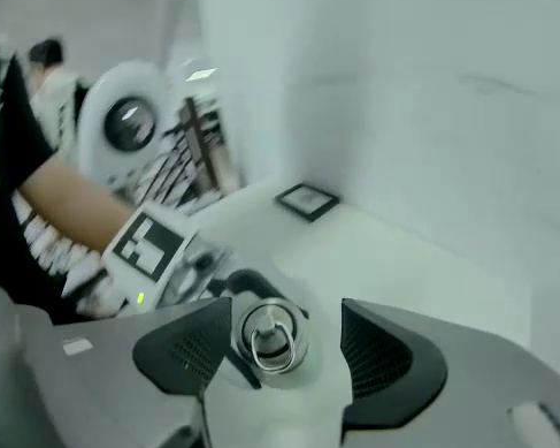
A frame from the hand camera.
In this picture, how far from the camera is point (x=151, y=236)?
Its depth is about 13.6 cm.
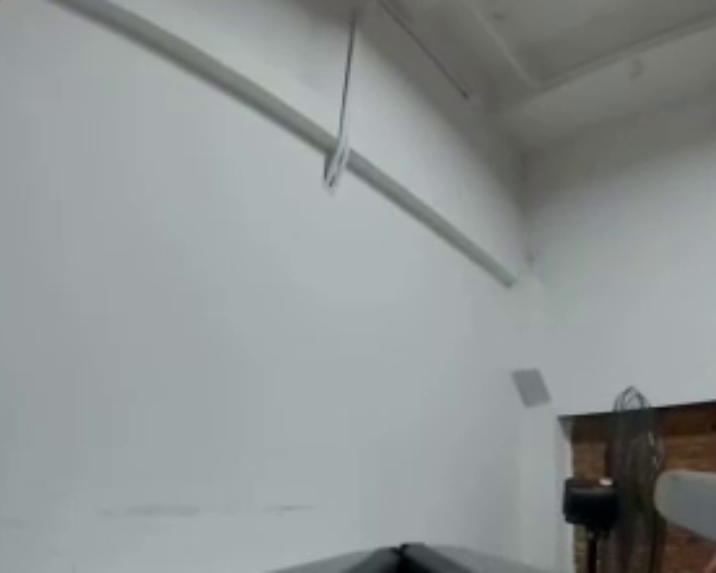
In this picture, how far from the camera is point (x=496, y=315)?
Its depth is about 193.7 cm.
